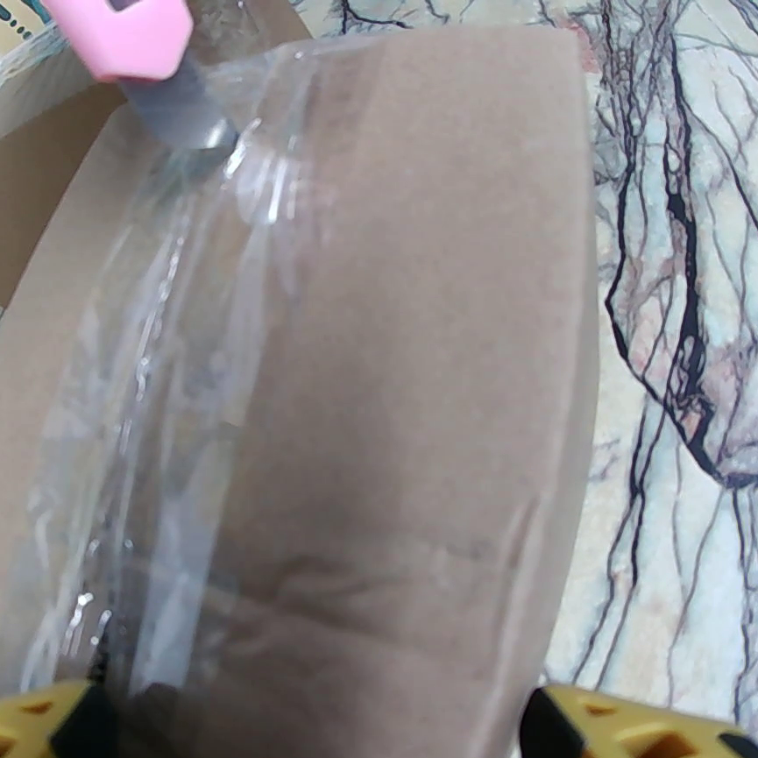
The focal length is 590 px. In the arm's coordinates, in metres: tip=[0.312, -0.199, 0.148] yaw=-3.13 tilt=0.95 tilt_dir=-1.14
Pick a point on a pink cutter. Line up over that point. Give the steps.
Pink cutter: pixel (130, 35)
Spot straight below the gripper: (289, 700)
Gap right in the image ≈ -0.002 m
Gap up in the image ≈ 0.105 m
Image right, in the arm's axes = (cos(yaw), sin(yaw)) = (cos(-3.13), sin(-3.13)) = (-1.000, -0.012)
Image up, in the arm's axes = (-sin(yaw), cos(yaw)) = (0.012, -1.000)
Move = gap right × image right + gap up × image up = -0.002 × (-1.000, -0.012) + 0.105 × (0.012, -1.000) = (0.003, -0.105) m
New position = tip + move = (0.312, -0.199) + (0.003, -0.105) = (0.315, -0.304) m
Distance to move = √(0.003² + (-0.105)²) = 0.105 m
Already lined up (within 0.02 m)? 0.105 ≥ 0.02, so no
